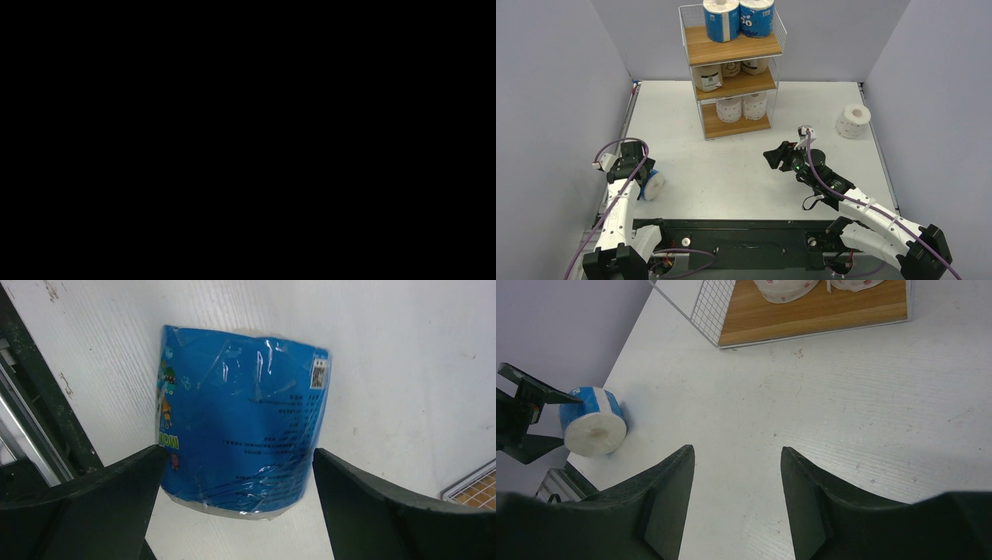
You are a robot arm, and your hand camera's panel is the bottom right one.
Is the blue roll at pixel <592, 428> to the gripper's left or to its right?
left
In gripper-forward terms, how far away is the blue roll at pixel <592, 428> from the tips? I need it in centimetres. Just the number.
21.2
